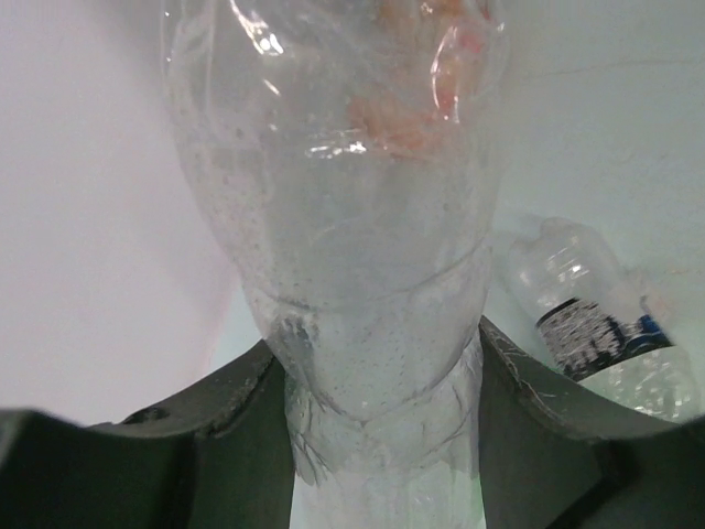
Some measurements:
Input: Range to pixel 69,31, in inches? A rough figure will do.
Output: 21in
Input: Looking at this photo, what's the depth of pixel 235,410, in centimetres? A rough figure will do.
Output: 8cm
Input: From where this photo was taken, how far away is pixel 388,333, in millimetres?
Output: 96mm
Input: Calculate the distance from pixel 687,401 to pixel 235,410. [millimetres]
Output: 228mm
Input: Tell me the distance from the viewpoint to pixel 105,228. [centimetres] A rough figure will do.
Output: 60cm
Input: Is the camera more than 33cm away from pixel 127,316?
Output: Yep
